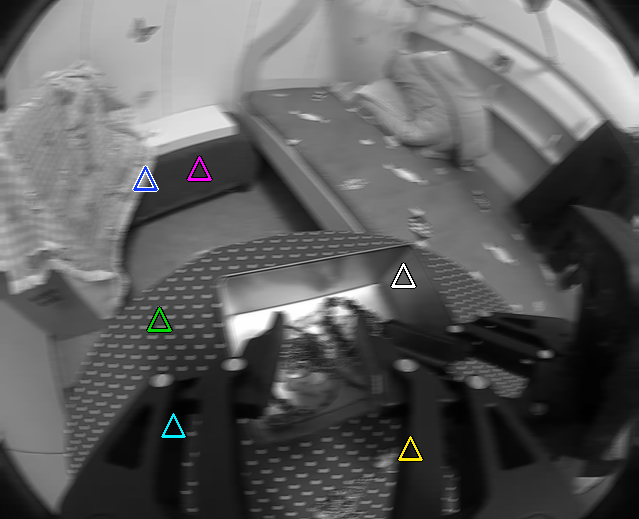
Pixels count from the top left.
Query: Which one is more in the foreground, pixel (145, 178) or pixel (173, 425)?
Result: Pixel (173, 425).
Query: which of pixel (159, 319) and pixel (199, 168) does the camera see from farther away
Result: Pixel (199, 168).
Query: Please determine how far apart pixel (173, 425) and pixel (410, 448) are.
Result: 6.6 cm.
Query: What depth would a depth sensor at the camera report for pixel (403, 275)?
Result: 19.4 cm.
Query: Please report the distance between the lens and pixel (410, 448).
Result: 4.4 cm.
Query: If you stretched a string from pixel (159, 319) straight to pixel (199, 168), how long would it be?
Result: 94.9 cm.
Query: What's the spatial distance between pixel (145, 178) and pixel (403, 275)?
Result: 99.0 cm.
